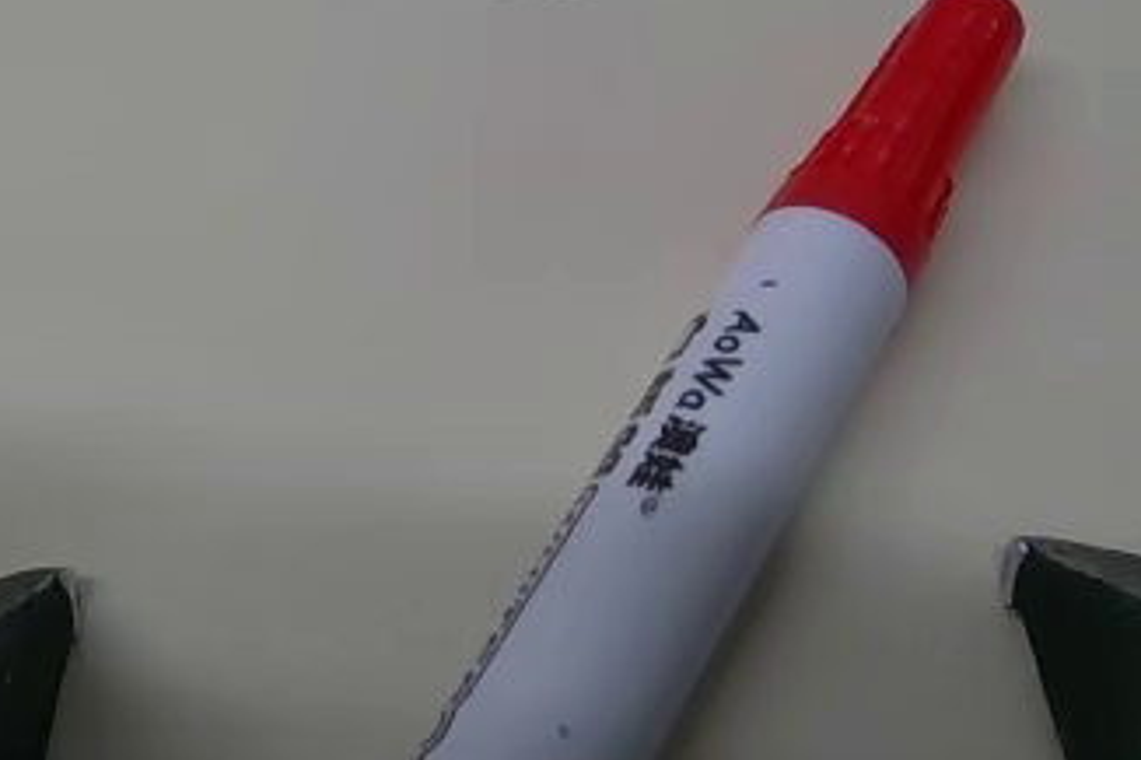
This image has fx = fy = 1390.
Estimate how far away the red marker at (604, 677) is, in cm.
9.0
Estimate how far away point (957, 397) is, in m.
0.11
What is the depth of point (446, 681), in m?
0.10
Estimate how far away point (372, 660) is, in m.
0.10
